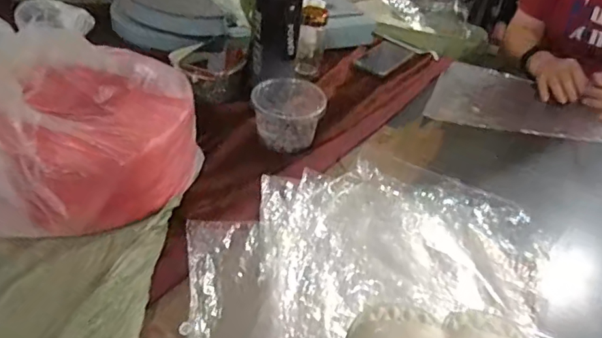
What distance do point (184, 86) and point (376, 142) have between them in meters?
0.319

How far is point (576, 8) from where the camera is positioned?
1041 mm

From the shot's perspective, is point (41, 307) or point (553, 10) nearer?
point (41, 307)

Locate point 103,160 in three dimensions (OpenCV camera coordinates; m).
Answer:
(-0.213, -0.009, 0.529)

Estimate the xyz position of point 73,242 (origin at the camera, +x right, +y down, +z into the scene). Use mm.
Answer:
(-263, 85, 567)

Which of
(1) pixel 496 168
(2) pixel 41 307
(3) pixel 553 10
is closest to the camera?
(2) pixel 41 307

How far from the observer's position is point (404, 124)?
833 millimetres

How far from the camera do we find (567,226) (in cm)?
69.7

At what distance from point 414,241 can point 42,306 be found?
423 mm

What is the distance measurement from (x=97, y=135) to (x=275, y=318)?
275 millimetres

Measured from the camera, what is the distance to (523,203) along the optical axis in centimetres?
72.8

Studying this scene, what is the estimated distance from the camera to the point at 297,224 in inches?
24.04

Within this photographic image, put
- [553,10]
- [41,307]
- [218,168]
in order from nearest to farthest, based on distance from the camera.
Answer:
[41,307], [218,168], [553,10]

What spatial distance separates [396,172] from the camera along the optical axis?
2.434ft

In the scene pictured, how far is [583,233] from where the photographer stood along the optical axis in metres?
0.688

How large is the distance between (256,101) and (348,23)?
412 millimetres

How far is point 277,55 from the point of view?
796mm

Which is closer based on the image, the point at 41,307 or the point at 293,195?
the point at 41,307

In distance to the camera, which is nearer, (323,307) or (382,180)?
(323,307)

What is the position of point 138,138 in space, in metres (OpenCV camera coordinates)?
(-0.183, -0.034, 0.553)

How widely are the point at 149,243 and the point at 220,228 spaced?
8.1 centimetres

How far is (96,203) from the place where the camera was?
0.554 metres

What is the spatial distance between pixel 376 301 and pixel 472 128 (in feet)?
1.386
